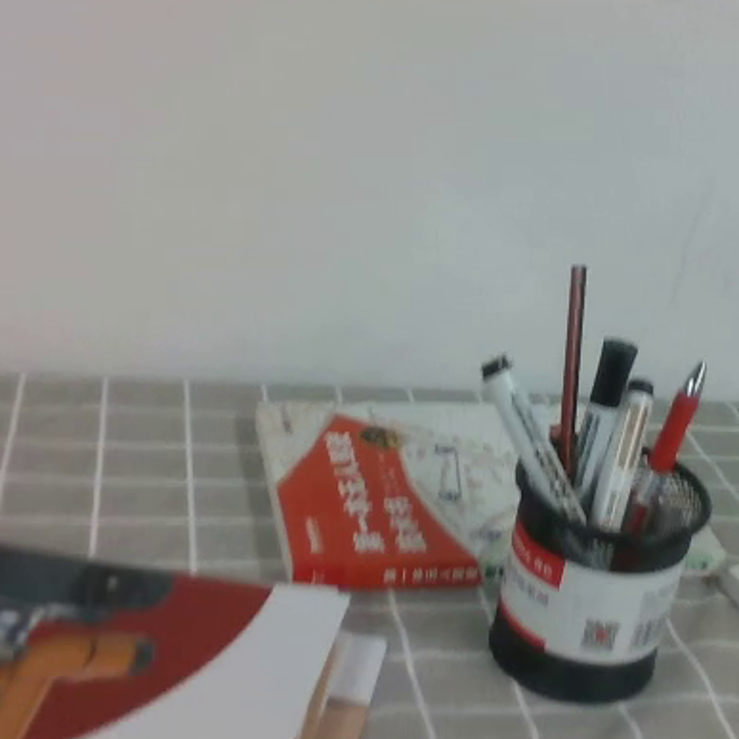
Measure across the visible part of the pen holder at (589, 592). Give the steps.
True span: about 7.5 cm
Edges: (507, 563), (674, 591)
Apparent span = sqrt((674 - 507)^2 + (591 - 563)^2) = 169 px
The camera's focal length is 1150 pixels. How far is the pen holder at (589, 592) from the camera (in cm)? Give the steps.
Depth = focal length * true span / apparent span = 1150 * 7.5 / 169 = 51.0 cm
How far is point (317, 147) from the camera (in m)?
0.68
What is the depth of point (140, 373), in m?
0.73
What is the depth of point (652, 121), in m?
0.71
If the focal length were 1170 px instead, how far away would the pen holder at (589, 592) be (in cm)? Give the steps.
Depth = focal length * true span / apparent span = 1170 * 7.5 / 169 = 51.9 cm
